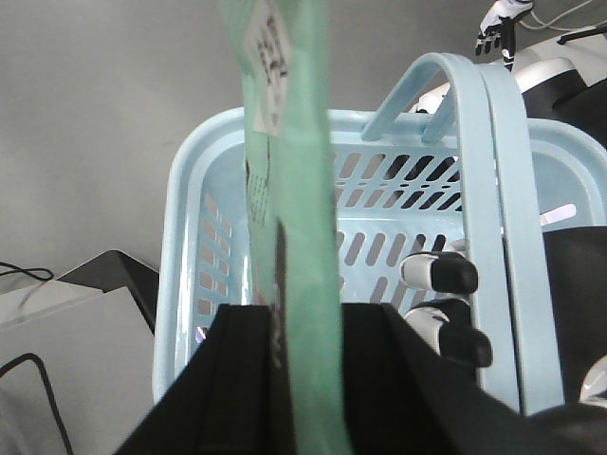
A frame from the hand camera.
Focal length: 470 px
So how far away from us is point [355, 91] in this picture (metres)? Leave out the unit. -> 1.28
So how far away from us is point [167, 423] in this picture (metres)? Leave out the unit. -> 0.07
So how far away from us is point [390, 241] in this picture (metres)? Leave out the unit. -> 0.40
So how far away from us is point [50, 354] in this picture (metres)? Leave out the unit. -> 0.68
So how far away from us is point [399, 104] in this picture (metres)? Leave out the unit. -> 0.25
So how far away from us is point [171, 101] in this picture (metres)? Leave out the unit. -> 1.24
